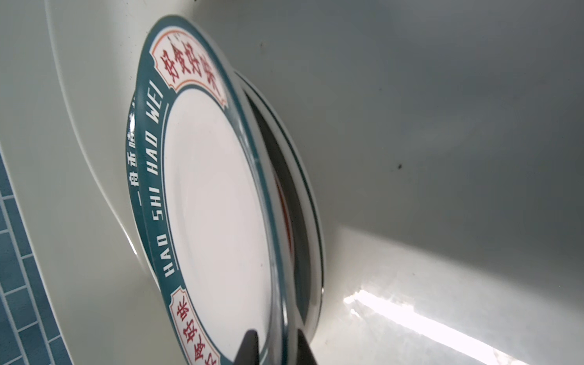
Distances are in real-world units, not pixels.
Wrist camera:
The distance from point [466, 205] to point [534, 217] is 16 millimetres.
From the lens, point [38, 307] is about 545 millimetres away.
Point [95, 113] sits 197 millimetres from the camera.
